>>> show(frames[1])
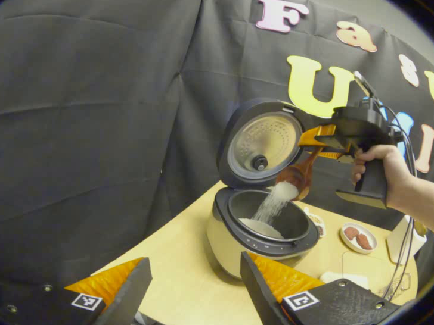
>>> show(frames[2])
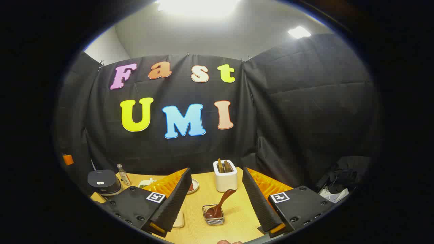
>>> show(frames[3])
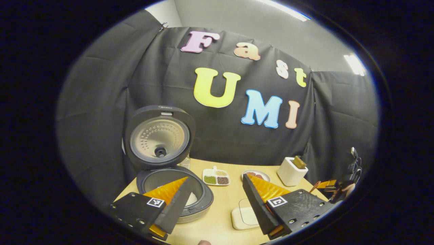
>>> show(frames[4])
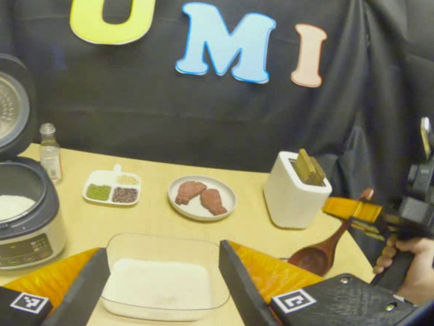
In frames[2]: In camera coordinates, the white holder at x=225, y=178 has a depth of fifty-two centimetres.
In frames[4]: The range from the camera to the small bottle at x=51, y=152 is fifty-two centimetres.
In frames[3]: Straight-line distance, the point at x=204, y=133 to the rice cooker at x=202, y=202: fifty-nine centimetres.
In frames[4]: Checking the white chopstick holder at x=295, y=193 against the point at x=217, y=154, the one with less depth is the white chopstick holder at x=295, y=193.
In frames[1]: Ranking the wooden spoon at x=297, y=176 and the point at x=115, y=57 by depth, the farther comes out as the point at x=115, y=57.
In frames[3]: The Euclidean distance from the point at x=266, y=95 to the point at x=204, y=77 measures fifty-four centimetres.
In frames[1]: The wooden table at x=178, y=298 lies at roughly twenty-eight centimetres from the camera.
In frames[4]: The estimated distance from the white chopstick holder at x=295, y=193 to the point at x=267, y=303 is fifty-three centimetres.
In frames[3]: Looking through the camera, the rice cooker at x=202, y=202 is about twenty-four centimetres away.
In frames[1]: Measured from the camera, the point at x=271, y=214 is fifty-one centimetres away.
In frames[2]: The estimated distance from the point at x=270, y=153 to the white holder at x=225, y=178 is sixty-four centimetres.
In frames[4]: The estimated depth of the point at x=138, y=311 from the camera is thirty-two centimetres.
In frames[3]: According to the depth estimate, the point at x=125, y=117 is sixty-two centimetres from the camera.
